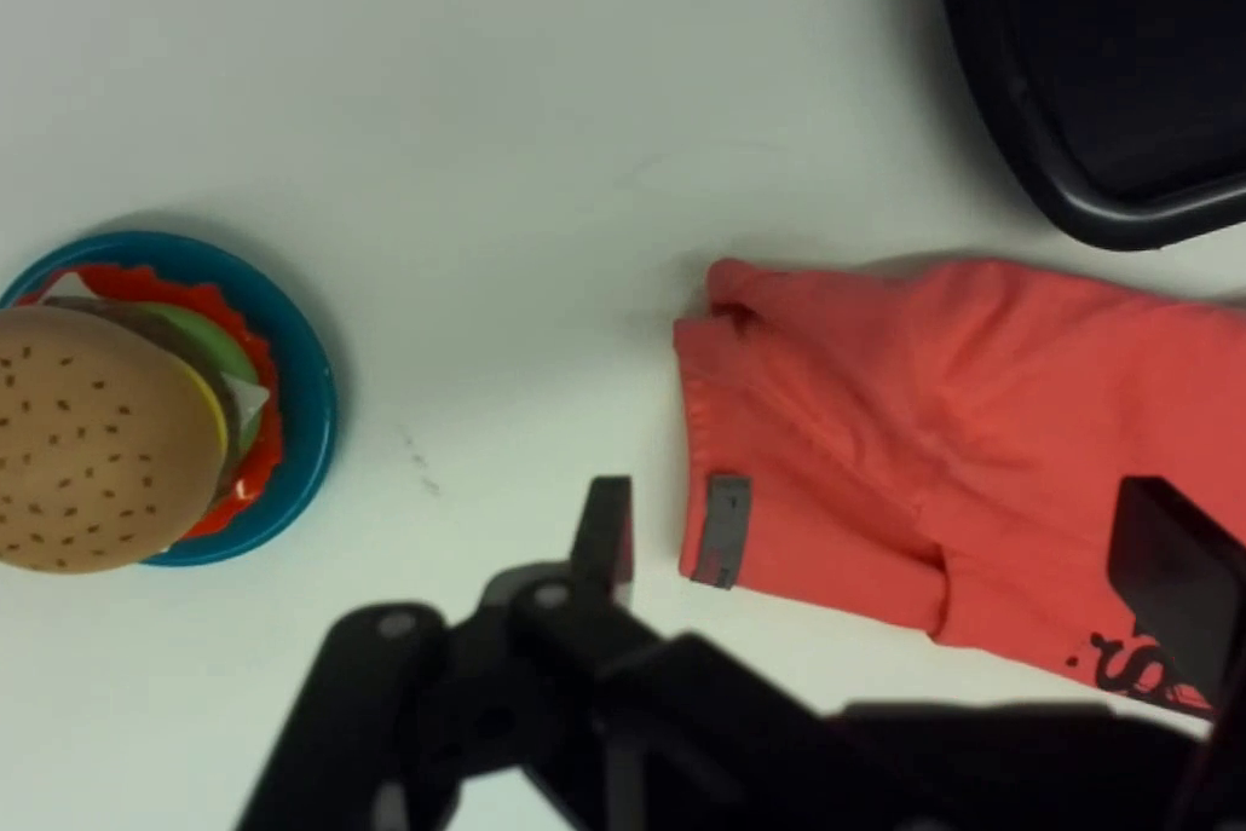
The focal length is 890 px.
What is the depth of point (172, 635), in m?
0.281
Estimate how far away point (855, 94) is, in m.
0.268
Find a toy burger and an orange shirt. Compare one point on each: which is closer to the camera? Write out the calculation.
Toy burger: at (74, 444), depth ≈ 20.1 cm
Orange shirt: at (1067, 432), depth ≈ 26.9 cm
Compare the depths: 20.1 < 26.9
Answer: toy burger
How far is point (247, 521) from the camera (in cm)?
26.6
